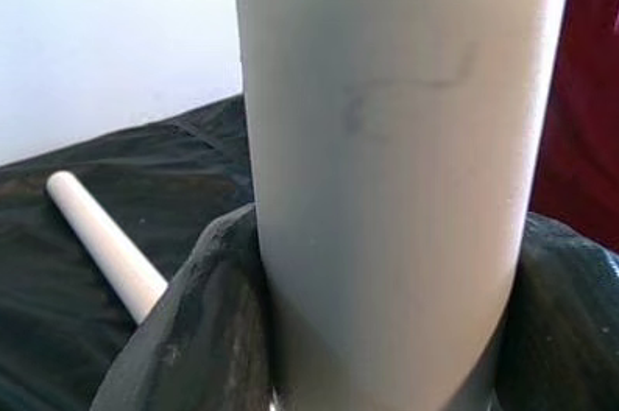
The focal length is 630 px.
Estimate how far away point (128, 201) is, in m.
0.638
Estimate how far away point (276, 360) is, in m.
0.085
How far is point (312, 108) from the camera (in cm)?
6.4
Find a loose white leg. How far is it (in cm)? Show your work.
Position in the image: (103, 235)
Edge pixels: (89, 253), (123, 230)
Span in pixels = √((123 − 89)² + (253 − 230)²) = 41 px
Real span ≈ 3.3 cm
Depth = focal length × real span / span in pixels = 630 × 3.3 / 41 = 50.7 cm
